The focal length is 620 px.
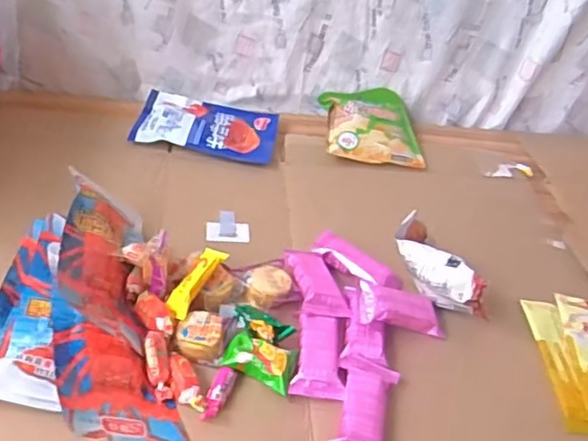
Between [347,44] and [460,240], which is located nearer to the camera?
[460,240]

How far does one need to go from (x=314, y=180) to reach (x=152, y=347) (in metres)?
0.333

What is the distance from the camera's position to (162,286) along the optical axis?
55.6 cm

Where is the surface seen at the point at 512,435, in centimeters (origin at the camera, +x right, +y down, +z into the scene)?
(18.5, 18.3, 53.8)

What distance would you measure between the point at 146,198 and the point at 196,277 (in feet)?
0.562

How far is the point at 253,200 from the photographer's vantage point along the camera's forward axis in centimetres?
71.8

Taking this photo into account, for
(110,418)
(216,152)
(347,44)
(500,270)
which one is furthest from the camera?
(347,44)

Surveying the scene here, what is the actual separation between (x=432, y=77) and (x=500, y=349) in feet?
1.443

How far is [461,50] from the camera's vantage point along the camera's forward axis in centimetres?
87.3

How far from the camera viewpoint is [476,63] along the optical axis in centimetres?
88.5

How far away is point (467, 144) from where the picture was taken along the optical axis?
2.925ft

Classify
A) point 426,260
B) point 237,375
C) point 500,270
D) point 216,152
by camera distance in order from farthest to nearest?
1. point 216,152
2. point 500,270
3. point 426,260
4. point 237,375

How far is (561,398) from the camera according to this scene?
0.555 m

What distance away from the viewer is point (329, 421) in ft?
1.663

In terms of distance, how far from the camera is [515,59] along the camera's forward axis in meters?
0.886

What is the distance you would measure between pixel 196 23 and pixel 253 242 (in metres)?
0.326

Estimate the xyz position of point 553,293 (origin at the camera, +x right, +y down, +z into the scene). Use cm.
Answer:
(26.8, 7.6, 65.6)

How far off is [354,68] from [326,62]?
1.65 inches

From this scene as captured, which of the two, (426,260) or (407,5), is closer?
(426,260)

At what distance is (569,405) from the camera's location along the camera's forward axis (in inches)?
21.58

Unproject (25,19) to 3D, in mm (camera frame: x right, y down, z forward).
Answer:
(-331, -248, 754)

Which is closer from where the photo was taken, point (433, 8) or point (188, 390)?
point (188, 390)

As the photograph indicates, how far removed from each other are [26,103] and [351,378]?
0.566m
